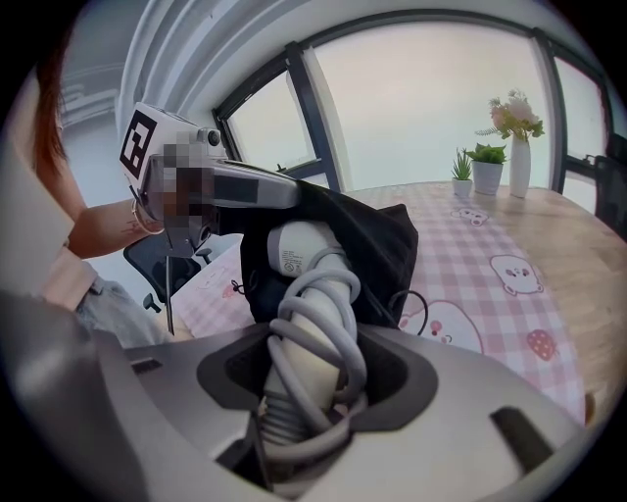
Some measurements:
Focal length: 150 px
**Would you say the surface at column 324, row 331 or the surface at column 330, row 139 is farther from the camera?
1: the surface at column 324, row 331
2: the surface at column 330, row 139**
2: the surface at column 330, row 139

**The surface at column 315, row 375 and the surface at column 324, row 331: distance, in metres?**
0.024 m

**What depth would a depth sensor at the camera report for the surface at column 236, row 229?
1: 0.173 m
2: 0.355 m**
1: 0.173 m

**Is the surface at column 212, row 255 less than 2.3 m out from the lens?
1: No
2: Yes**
2: Yes

